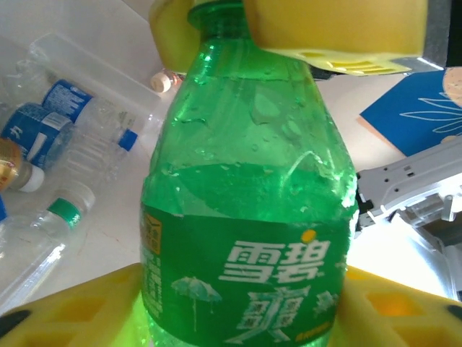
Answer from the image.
**Question:** how far ahead of the gripper tips is the white cap @ (37, 176) along its axis
(Unit: inches)
**Answer:** roughly 7.9 in

**Question:** what's the in-plane offset to the green bottle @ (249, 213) from the tool tip's line
(Unit: inches)
**Answer:** right: 0.1 in, up: 1.7 in

**Question:** Test item: indicate whether the white cap @ (37, 176) is located left or right of the gripper.
**Answer:** left

**Question:** Let me know the depth of the green bottle. (Unit: inches)
**Answer:** roughly 2.1 in

